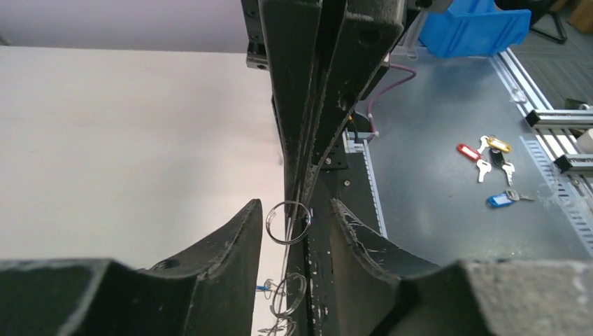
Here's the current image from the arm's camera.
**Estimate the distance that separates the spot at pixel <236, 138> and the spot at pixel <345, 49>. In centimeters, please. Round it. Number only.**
49

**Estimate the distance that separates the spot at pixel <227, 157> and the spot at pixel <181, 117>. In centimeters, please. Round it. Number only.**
14

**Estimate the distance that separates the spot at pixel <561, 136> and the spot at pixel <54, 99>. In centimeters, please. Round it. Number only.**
106

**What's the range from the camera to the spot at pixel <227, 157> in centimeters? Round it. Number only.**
56

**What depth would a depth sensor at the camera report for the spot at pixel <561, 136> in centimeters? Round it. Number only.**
63

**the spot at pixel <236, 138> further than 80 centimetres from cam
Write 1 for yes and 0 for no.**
0

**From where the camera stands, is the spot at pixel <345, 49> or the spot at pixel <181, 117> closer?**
spot at pixel <345, 49>

